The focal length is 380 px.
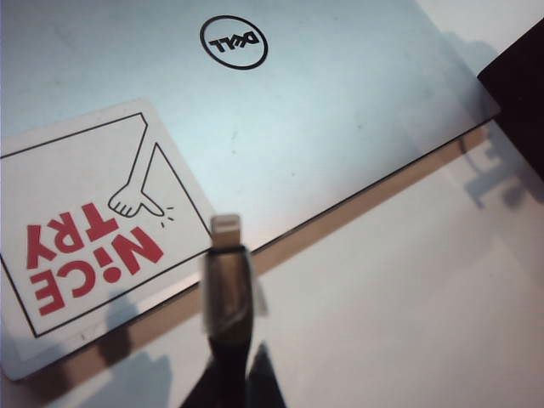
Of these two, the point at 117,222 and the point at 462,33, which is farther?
the point at 462,33

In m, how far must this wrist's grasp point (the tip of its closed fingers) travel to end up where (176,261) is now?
0.08

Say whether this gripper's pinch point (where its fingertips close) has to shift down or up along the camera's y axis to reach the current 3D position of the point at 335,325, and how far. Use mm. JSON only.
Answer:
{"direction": "down", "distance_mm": 24}

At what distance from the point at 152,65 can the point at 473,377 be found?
0.24 meters

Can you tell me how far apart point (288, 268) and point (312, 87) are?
0.361 ft

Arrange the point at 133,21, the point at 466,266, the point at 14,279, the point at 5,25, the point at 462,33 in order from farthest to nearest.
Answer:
the point at 462,33 → the point at 466,266 → the point at 133,21 → the point at 5,25 → the point at 14,279

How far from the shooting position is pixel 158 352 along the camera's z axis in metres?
0.17

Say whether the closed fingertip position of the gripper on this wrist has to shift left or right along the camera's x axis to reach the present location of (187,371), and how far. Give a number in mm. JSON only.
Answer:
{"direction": "left", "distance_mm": 31}

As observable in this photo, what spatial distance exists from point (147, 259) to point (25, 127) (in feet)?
0.26

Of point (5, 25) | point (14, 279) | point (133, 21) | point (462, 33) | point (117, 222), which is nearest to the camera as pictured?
point (14, 279)

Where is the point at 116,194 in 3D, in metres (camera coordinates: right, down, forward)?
(-0.073, -0.005, 0.172)

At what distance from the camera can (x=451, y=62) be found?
11.16 inches

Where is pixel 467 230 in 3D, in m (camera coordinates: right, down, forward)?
(0.122, 0.017, 0.251)

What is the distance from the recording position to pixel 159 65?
20.6 cm

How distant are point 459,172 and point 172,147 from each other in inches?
7.67

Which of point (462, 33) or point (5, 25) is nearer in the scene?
point (5, 25)

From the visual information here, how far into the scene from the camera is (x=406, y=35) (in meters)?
0.28

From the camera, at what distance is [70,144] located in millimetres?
175

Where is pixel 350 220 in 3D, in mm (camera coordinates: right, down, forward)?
(42, 9, 228)

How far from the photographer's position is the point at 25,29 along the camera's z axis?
191 millimetres

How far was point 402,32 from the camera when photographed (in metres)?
0.28

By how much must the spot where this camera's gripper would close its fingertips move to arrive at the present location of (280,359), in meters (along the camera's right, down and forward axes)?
(0.010, 0.036, 0.090)

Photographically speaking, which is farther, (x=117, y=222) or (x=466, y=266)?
(x=466, y=266)

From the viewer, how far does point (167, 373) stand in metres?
0.17

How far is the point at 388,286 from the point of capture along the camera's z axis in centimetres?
21.8

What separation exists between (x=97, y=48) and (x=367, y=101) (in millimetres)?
156

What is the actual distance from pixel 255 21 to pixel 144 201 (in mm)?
139
